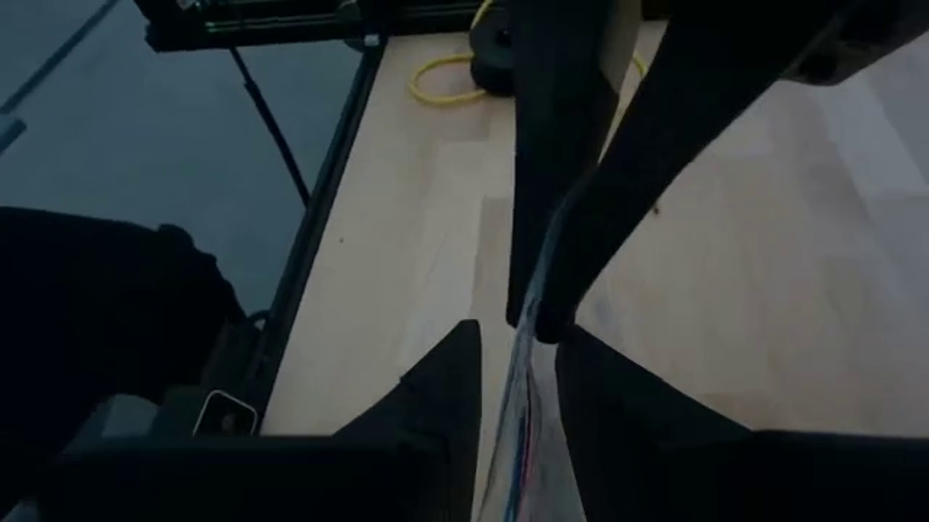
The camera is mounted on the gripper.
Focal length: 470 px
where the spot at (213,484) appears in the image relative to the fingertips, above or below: below
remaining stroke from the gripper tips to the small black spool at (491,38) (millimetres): 348
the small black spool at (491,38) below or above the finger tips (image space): above
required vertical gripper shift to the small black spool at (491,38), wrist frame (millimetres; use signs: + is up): 95
